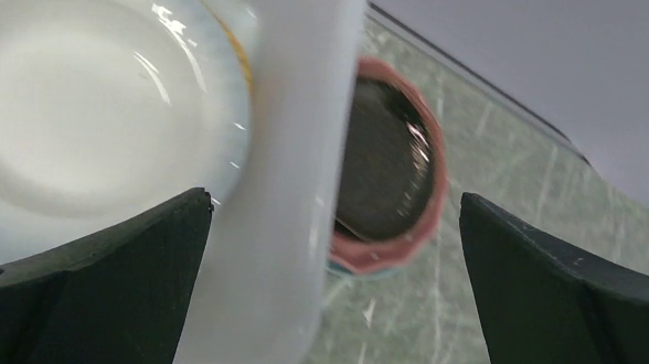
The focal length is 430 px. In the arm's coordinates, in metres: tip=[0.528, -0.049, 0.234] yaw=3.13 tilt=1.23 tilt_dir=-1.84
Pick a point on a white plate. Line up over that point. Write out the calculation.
White plate: pixel (126, 113)
Going straight down, the gripper lands at: (176, 234)
Offset right in the image ≈ -0.052 m
Offset up in the image ≈ 0.065 m
Image right, in the arm's axes = (cos(yaw), sin(yaw)) = (cos(3.13), sin(3.13)) = (-1.000, 0.012)
Image up, in the arm's axes = (-sin(yaw), cos(yaw)) = (-0.012, -1.000)
Move = offset right · image right + offset up · image up = -0.052 · (-1.000, 0.012) + 0.065 · (-0.012, -1.000) = (0.051, -0.066) m
New position = tip + move = (0.528, -0.049) + (0.051, -0.066) = (0.579, -0.115) m
Length of the move = √(0.051² + (-0.066)²) = 0.083 m
Lined up already (within 0.02 m)? 0.083 ≥ 0.02, so no
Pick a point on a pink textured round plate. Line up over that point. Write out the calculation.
Pink textured round plate: pixel (361, 257)
Going straight down, the gripper lands at: (176, 234)
Offset right in the image ≈ 0.152 m
Offset up in the image ≈ -0.012 m
Image right, in the arm's axes = (cos(yaw), sin(yaw)) = (cos(3.13), sin(3.13)) = (-1.000, 0.012)
Image up, in the arm's axes = (-sin(yaw), cos(yaw)) = (-0.012, -1.000)
Move = offset right · image right + offset up · image up = 0.152 · (-1.000, 0.012) + (-0.012) · (-0.012, -1.000) = (-0.152, 0.014) m
New position = tip + move = (0.528, -0.049) + (-0.152, 0.014) = (0.376, -0.035) m
Length of the move = √((-0.152)² + 0.014²) = 0.153 m
Lined up already (within 0.02 m)? 0.153 ≥ 0.02, so no
